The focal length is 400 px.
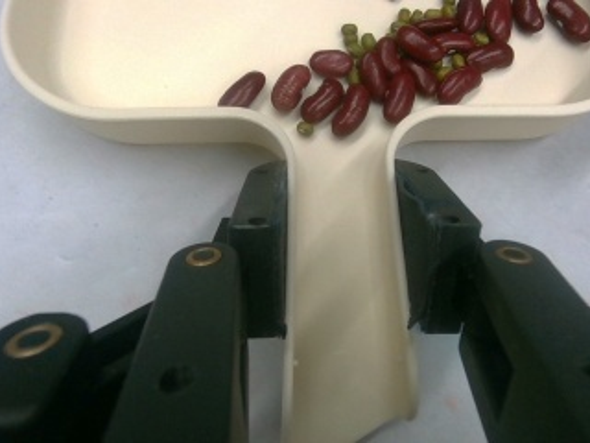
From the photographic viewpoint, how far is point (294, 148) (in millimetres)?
108

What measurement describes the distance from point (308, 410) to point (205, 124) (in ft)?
0.233

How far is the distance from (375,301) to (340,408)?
0.025 m

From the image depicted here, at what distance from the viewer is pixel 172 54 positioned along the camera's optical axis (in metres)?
0.118

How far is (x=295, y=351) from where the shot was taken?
0.304 ft

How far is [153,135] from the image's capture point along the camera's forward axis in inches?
4.33

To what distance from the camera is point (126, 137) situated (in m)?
0.113

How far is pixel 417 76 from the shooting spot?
110 millimetres

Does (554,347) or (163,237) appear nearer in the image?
(554,347)

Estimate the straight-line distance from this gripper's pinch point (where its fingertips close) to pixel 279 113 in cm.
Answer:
3.0

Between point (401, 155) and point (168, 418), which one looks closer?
point (168, 418)

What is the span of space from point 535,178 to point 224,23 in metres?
0.104

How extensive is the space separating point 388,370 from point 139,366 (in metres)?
0.060

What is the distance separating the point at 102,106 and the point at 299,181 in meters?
0.059

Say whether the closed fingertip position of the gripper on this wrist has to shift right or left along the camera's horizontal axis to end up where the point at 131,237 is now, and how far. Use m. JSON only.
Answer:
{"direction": "left", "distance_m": 0.055}

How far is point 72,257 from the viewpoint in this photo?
111mm

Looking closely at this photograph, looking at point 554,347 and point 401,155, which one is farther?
point 401,155

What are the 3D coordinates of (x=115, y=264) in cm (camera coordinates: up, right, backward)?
(-1.2, -4.8, -11.0)

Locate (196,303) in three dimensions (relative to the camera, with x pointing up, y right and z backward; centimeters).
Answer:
(-1.2, -1.5, -6.1)

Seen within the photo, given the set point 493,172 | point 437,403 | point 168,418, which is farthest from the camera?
point 493,172

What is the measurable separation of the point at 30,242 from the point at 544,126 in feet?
0.460

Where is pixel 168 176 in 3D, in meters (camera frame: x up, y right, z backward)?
(0.013, -0.036, -0.116)

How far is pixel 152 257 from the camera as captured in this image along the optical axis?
0.362ft

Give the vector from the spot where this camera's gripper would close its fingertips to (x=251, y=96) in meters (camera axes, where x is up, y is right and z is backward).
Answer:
(0.029, -0.022, -0.002)

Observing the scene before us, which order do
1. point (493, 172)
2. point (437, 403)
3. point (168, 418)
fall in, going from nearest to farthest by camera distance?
point (168, 418), point (437, 403), point (493, 172)

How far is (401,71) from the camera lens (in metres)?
0.109

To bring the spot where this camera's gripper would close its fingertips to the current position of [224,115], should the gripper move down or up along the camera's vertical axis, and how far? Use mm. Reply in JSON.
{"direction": "up", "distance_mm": 20}
